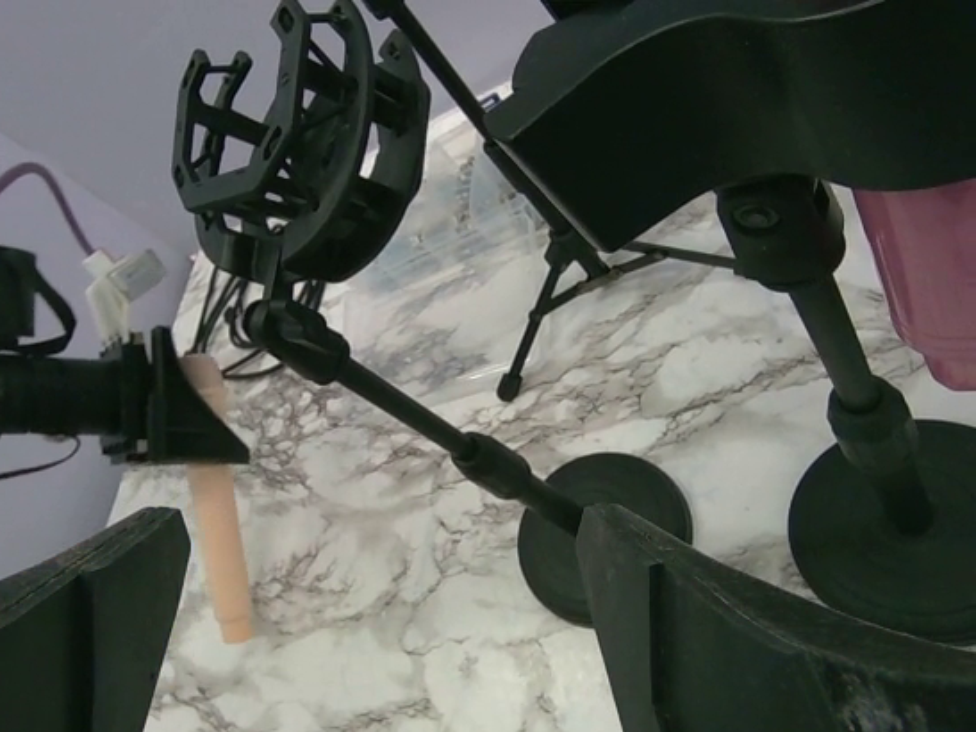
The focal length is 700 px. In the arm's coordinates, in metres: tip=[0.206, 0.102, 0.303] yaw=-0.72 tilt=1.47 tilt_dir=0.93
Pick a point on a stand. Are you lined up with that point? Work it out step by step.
Stand: at (851, 525)
Going straight down, the gripper lands at: (768, 722)
Error right in the picture ≈ 0.065 m
Error up in the picture ≈ 0.080 m
Picture right, in the arm's axes = (cos(yaw), sin(yaw)) = (cos(-0.72), sin(-0.72)) = (0.752, -0.659)
Picture up, in the arm's axes = (-sin(yaw), cos(yaw)) = (0.659, 0.752)
Move = error right × picture right + error up × picture up = 0.065 × (0.752, -0.659) + 0.080 × (0.659, 0.752) = (0.102, 0.017) m
Goal = tip + move = (0.206, 0.102) + (0.102, 0.017) = (0.308, 0.119) m
Length of the move = √(0.102² + 0.017²) = 0.103 m
Lined up (within 0.02 m)? 0.103 ≥ 0.02, so no
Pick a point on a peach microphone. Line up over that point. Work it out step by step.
Peach microphone: at (213, 481)
Going straight down, the gripper lands at: (768, 722)
Error right in the picture ≈ -0.337 m
Error up in the picture ≈ 0.206 m
Picture right, in the arm's axes = (cos(yaw), sin(yaw)) = (cos(-0.72), sin(-0.72)) = (0.752, -0.659)
Picture up, in the arm's axes = (-sin(yaw), cos(yaw)) = (0.659, 0.752)
Move = error right × picture right + error up × picture up = -0.337 × (0.752, -0.659) + 0.206 × (0.659, 0.752) = (-0.118, 0.377) m
Goal = tip + move = (0.206, 0.102) + (-0.118, 0.377) = (0.088, 0.479) m
Length of the move = √((-0.118)² + 0.377²) = 0.395 m
Already lined up (within 0.02 m)? 0.395 ≥ 0.02, so no
